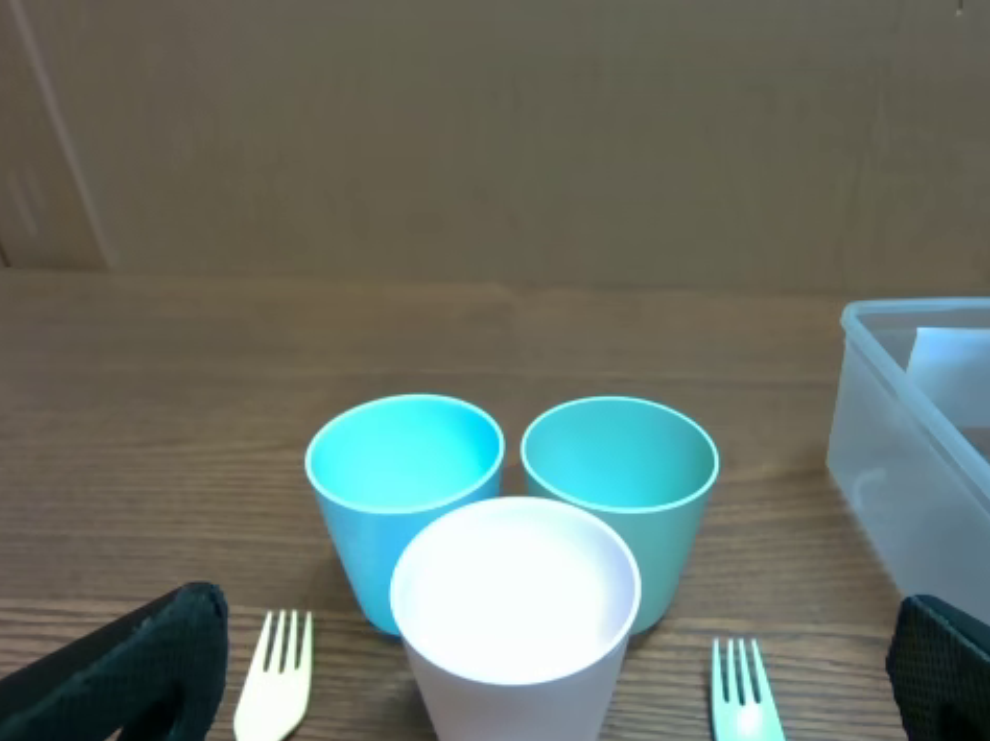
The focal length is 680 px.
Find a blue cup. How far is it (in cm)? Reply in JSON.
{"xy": [406, 456], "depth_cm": 30.2}
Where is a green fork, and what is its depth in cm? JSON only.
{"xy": [744, 719], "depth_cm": 25.7}
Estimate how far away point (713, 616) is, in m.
0.305
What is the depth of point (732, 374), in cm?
49.0
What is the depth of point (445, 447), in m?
0.300
